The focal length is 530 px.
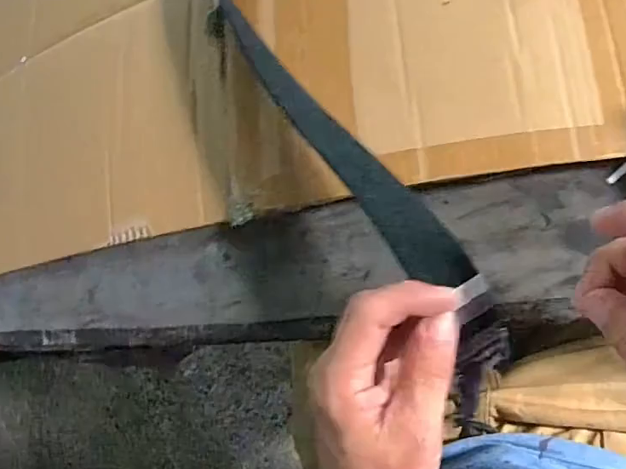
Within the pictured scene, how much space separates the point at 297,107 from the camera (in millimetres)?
313

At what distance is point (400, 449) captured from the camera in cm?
22.5

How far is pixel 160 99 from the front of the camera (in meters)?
0.391

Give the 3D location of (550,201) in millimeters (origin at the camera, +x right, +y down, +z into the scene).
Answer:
(146, -22, 302)

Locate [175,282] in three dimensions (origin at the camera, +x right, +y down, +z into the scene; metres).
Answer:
(-0.105, 0.034, 0.387)

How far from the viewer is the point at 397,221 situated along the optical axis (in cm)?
26.2

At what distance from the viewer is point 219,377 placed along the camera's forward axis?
1259 millimetres

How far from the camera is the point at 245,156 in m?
0.360

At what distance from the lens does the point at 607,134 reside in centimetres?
27.3

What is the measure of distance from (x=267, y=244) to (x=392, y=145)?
110 mm

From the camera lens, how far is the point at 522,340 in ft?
1.522

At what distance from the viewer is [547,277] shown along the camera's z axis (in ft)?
0.965

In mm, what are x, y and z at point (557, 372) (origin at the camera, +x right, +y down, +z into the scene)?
(229, 134, 450)
